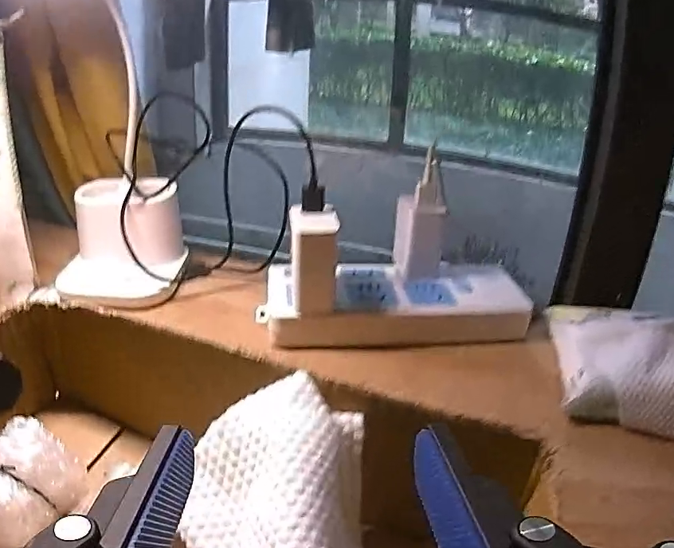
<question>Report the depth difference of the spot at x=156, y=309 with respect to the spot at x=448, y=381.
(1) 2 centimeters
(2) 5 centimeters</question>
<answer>(2)</answer>
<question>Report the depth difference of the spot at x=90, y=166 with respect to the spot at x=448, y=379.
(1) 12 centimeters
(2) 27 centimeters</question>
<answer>(1)</answer>
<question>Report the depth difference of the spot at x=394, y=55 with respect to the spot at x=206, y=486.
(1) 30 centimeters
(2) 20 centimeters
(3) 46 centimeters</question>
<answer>(1)</answer>
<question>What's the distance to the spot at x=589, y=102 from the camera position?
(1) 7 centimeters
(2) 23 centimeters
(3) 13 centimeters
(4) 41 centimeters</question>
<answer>(4)</answer>
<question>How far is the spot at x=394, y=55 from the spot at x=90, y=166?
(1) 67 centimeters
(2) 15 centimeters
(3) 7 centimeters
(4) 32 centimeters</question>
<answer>(4)</answer>
